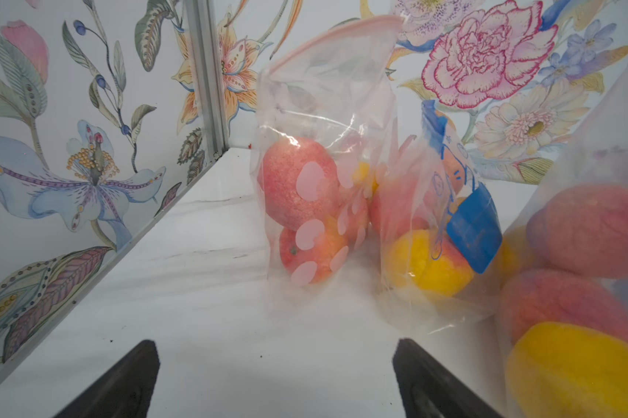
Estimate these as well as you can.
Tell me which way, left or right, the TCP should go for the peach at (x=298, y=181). right
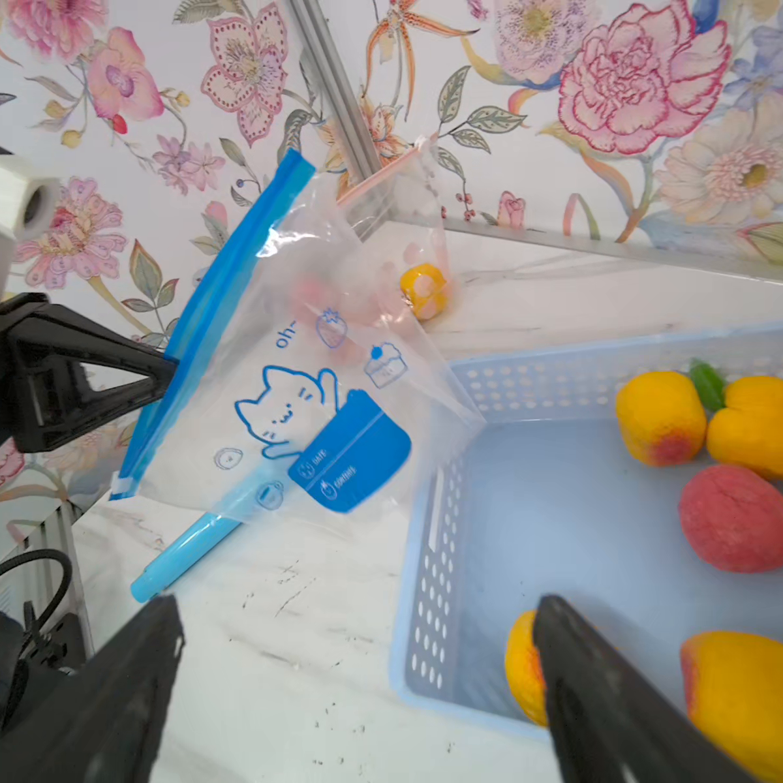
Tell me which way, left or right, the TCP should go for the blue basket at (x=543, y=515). right
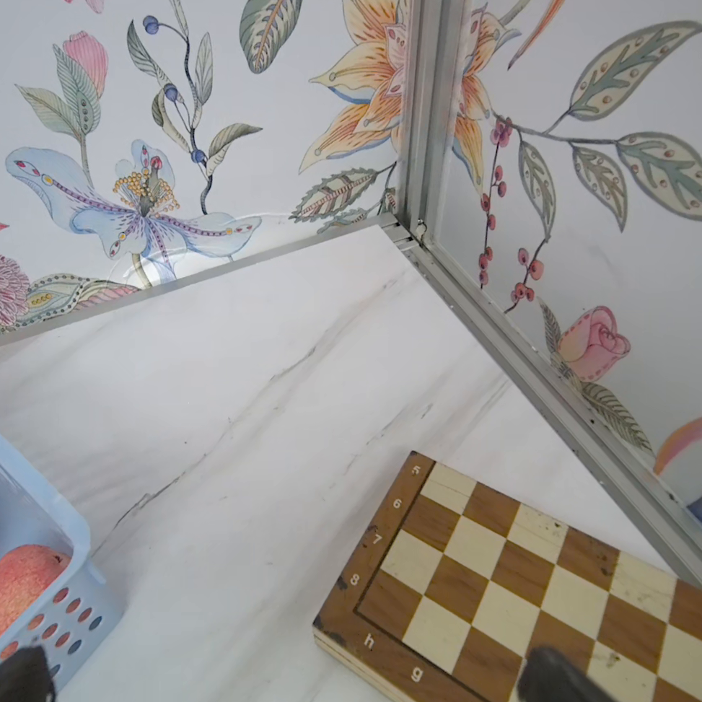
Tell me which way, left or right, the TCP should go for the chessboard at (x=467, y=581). right
